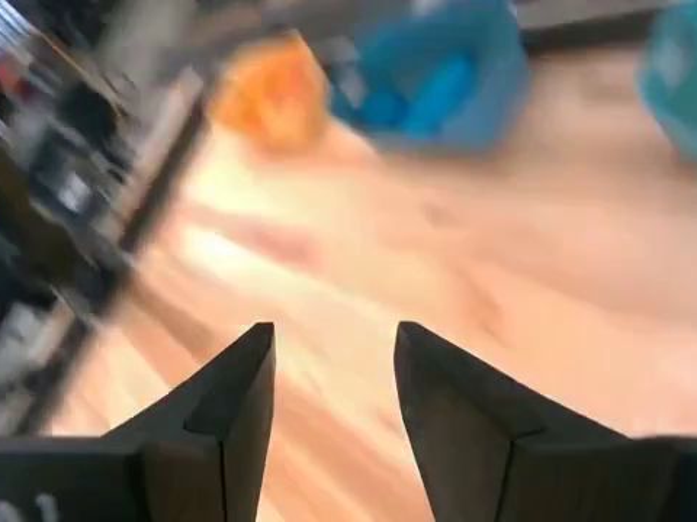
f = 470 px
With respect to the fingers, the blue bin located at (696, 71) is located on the right.
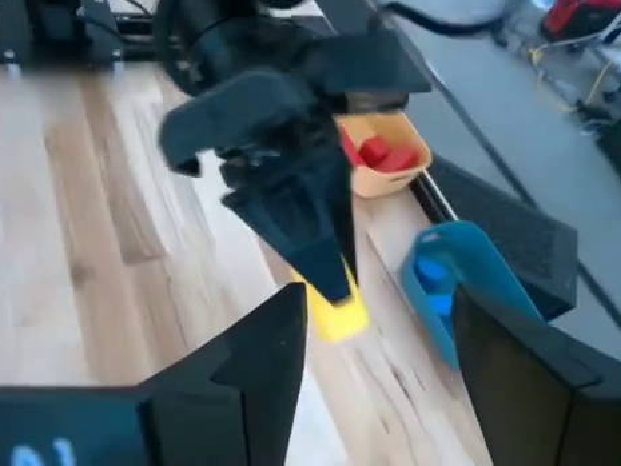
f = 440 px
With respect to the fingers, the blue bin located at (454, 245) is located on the right.
